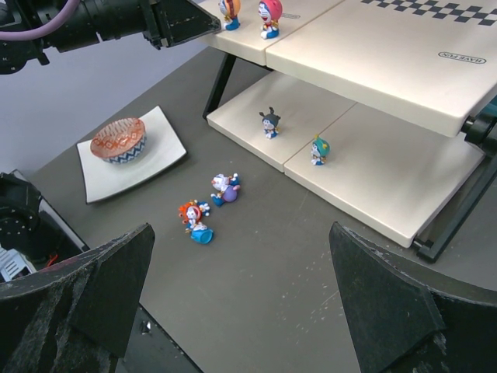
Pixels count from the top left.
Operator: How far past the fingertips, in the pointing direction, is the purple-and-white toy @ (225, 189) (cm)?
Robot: Looks like 25.2 cm.
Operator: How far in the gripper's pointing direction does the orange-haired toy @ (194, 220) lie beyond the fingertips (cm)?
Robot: 20.2 cm.
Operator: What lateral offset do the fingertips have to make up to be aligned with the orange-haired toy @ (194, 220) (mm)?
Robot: Roughly 84 mm left for the orange-haired toy @ (194, 220).
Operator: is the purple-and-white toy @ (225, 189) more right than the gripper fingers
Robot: nope
